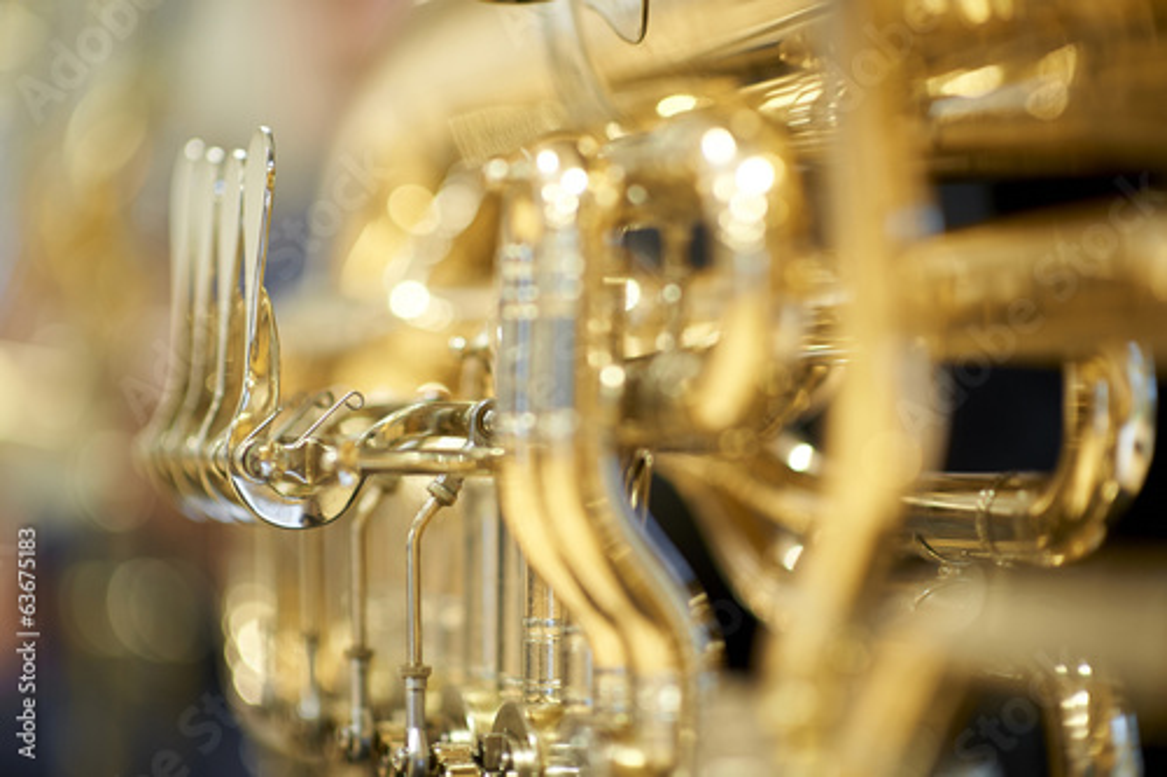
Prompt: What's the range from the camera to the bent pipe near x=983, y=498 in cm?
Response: 58.8

